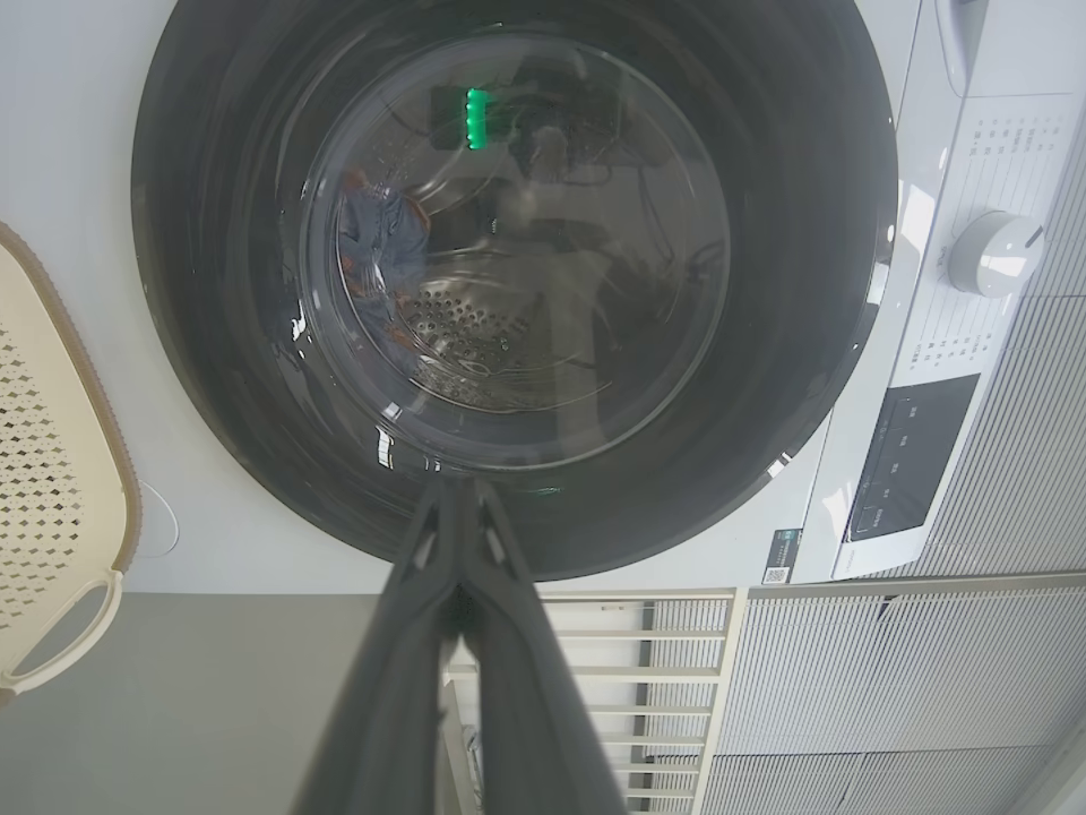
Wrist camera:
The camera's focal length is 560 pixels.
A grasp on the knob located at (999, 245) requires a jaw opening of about 0.055 metres.
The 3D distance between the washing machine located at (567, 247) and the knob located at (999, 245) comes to 0.286 metres.
